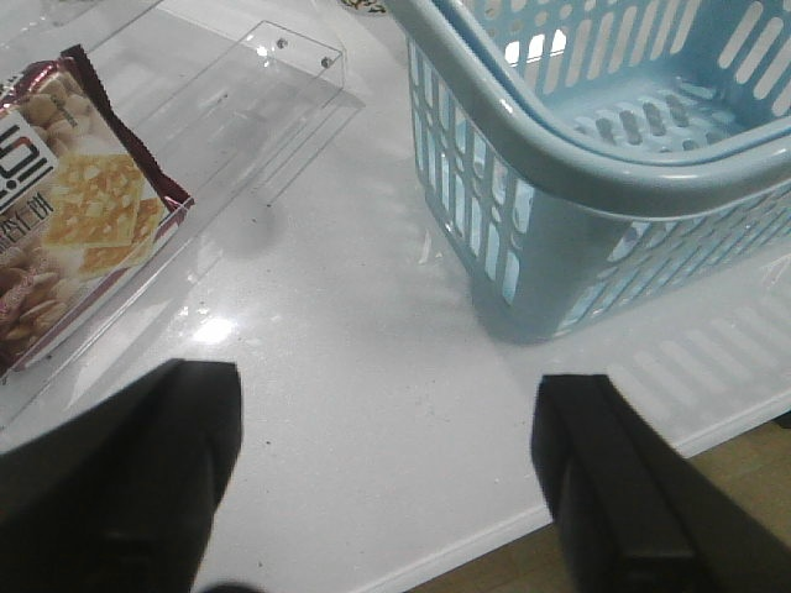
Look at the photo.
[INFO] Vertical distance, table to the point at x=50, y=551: 26.0 centimeters
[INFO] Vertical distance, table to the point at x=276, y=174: 0.0 centimeters
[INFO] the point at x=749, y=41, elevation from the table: 6.0 centimeters
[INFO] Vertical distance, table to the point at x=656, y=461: 24.8 centimeters
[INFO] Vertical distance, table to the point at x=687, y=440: 0.0 centimeters
